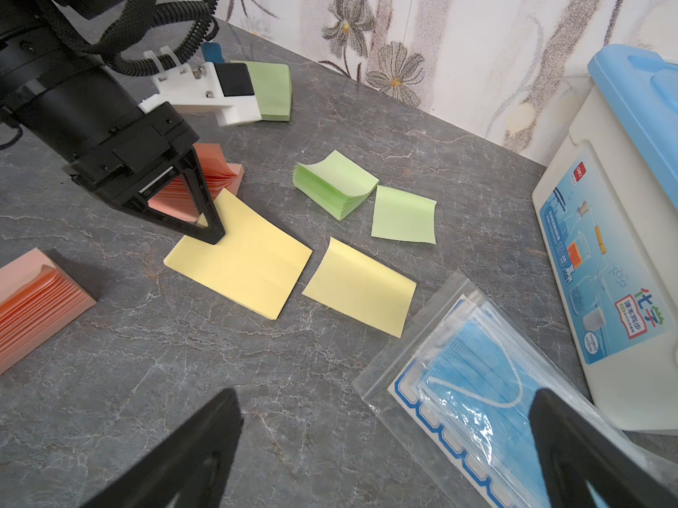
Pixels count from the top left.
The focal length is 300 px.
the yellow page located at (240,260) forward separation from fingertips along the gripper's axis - 19.0 cm
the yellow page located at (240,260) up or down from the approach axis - down
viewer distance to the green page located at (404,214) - 38.0 cm
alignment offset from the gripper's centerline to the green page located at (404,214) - 2.3 cm to the right; 5.7 cm down
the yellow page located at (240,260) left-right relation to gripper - left
